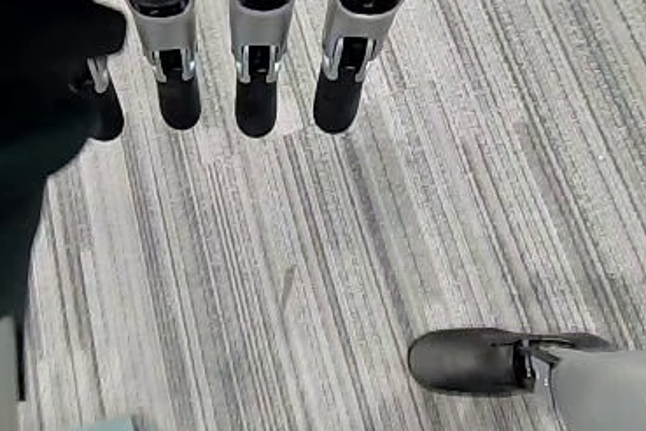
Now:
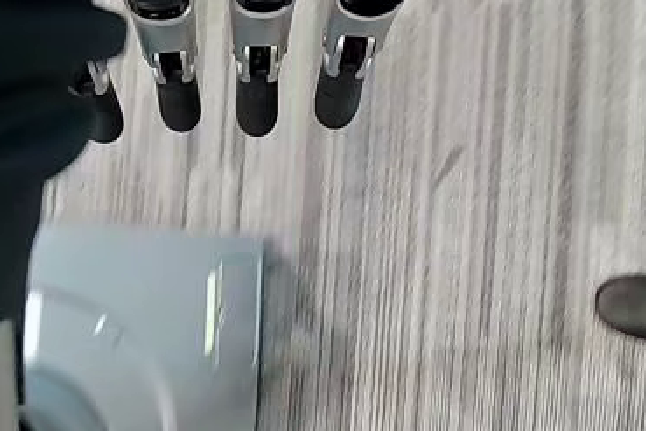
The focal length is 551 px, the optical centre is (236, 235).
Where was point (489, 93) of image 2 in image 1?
[298, 215]
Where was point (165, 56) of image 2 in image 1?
on the gripper
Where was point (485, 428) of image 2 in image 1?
out of view
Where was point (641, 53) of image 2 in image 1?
[404, 152]
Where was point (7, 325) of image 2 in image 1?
on the gripper
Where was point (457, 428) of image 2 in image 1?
out of view
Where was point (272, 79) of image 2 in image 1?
on the gripper
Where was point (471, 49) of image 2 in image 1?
[270, 182]
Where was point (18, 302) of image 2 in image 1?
on the gripper
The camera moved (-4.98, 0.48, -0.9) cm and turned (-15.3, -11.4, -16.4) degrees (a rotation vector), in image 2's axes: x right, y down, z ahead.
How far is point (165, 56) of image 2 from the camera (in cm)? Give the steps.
In image 1: it moves with the camera, so can't triangulate
Depth ~ 15.6 cm
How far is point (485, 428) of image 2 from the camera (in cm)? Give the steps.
In image 1: out of view, so can't triangulate
Depth ~ 57.9 cm
